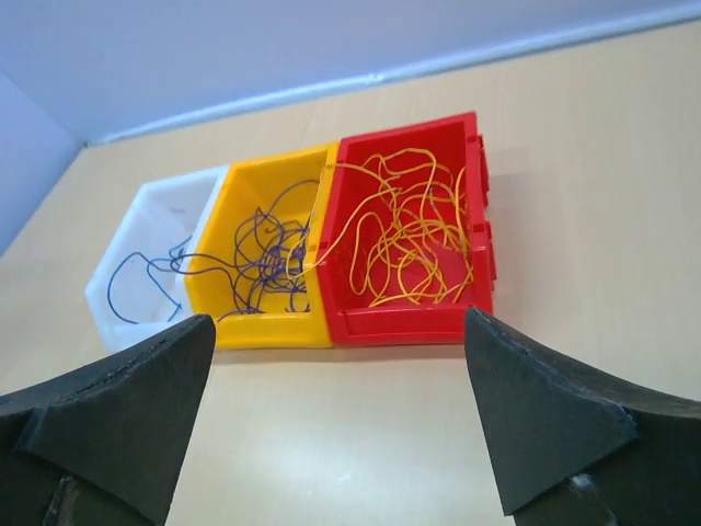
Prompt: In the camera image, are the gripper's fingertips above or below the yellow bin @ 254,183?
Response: below

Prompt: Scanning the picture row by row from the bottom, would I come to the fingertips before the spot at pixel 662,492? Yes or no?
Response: no

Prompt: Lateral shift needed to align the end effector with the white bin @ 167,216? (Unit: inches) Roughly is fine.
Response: left by 8 in

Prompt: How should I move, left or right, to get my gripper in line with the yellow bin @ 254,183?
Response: left

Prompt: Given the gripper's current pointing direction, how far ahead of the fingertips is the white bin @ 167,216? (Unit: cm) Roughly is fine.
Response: approx. 28 cm

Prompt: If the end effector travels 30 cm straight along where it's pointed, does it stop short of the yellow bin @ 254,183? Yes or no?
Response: no

